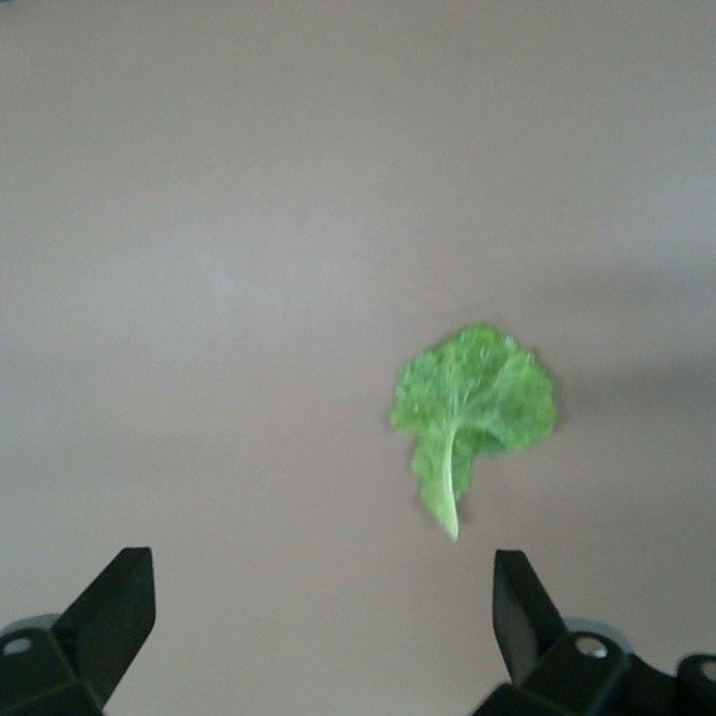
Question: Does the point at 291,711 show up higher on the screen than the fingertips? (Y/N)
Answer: N

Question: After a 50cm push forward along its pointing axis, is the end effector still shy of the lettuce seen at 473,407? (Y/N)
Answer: N

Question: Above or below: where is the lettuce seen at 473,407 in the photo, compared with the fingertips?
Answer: above

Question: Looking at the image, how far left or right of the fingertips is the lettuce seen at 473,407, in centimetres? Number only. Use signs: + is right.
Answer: 10.2

